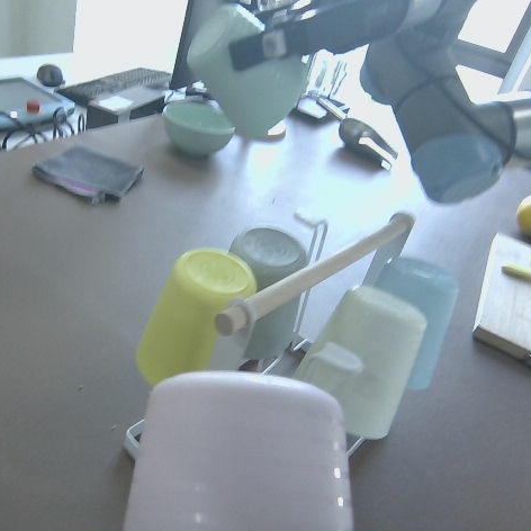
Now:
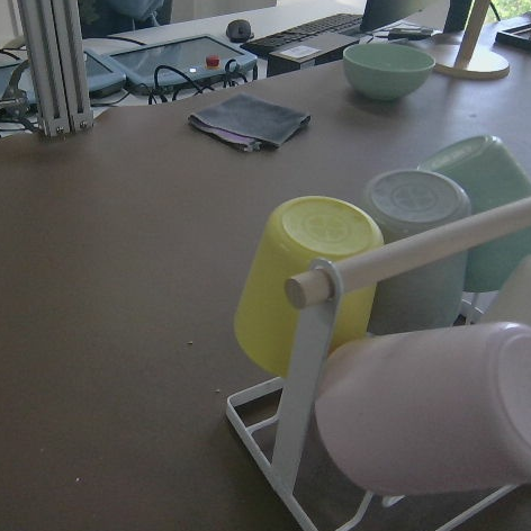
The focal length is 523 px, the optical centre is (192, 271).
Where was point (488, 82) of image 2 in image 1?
[272, 142]
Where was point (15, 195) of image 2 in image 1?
out of view
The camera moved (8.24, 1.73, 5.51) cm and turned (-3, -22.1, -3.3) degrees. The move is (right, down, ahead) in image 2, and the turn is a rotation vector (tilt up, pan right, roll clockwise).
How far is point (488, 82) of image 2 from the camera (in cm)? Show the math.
Same point in image 1: (272, 142)
Lens distortion: small
With the camera's turn undone = (272, 142) rotated by (3, 22.1, 3.3) degrees = (517, 102)
Disparity in x = 517 - 488 = 29 px
Pixels from centre = 517 - 192 = 325 px
Depth = (focal length * move right - pixels from centre * move ahead) / disparity = (523 * 8.24 - 325 * 5.51) / 29 = (4309.52 - 1790.75) / 29 = 2518.77 / 29 = 86.9 cm
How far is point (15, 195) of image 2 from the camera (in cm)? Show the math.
Same point in image 1: out of view, so can't triangulate
Depth ≈ 57.1 cm
